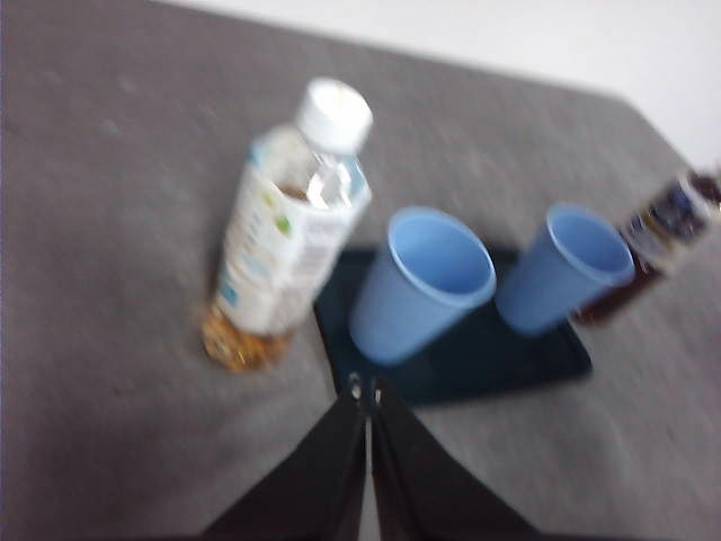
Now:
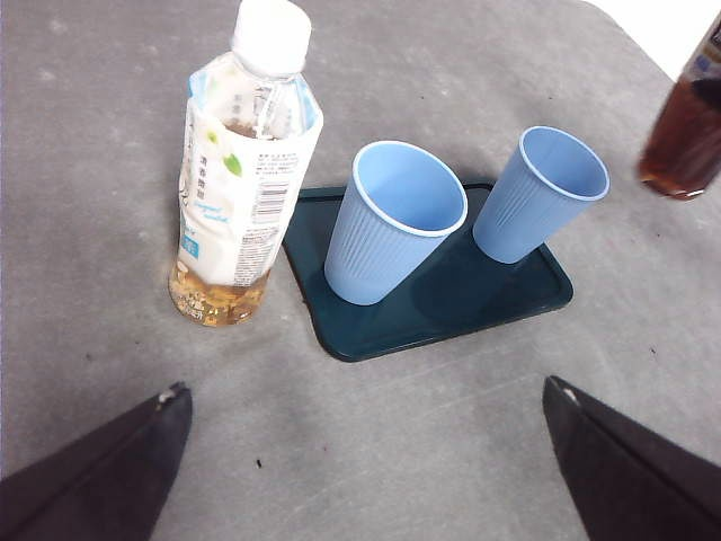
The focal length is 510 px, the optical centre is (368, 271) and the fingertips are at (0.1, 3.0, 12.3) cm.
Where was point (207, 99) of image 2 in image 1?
[268, 166]
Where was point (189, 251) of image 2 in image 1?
[228, 300]
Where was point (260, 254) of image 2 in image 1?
[295, 308]
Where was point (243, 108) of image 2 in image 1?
[298, 176]
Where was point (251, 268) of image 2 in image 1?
[284, 321]
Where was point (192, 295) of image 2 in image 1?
[222, 340]
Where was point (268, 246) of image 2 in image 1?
[303, 301]
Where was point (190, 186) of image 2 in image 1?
[238, 241]
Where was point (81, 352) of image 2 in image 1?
[110, 386]
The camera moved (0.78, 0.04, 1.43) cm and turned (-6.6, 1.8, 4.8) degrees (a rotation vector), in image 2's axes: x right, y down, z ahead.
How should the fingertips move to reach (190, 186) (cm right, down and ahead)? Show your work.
Same point in image 1: (238, 241)
Lens distortion: small
With the camera's turn undone = (238, 241) rotated by (6.6, -1.8, -4.8) degrees = (214, 193)
Disparity in x = 214 - 190 = 24 px
Pixels from centre = 214 - 368 = -154 px
Depth = (focal length × move right - pixels from centre × move ahead) / disparity = (510 × 0.78 - (-154) × 1.43) / 24 = (397.8 - (-220.22)) / 24 = 618.02 / 24 = 25.8 cm
Right of the camera = (x - centre x) × depth / focal length = (190 - 368) × 25.8 / 510 = -9.0 cm
Down from the camera = (y - centre y) × depth / focal length = (186 - 271) × 25.8 / 510 = -4.3 cm
Offset = (right, down, depth) - fingertips = (-9.0, -4.3, 25.8) - (0.1, 3.0, 12.3) = (-9.1, -7.3, 13.5) cm
Is that point where the fingertips would close? no
